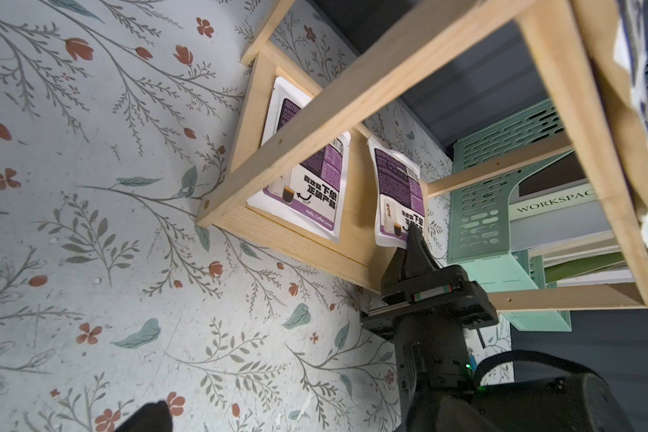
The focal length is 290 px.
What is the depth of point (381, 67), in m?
0.089
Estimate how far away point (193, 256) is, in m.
0.217
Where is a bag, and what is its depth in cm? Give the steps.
Position in the image: (401, 205)
Endpoints: (394, 151), (401, 248)
Apparent span = sqrt((401 - 394)^2 + (248 - 151)^2) = 97 px
Real span ≈ 10.9 cm
Depth = focal length * real span / apparent span = 290 * 10.9 / 97 = 32.6 cm
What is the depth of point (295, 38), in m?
0.330
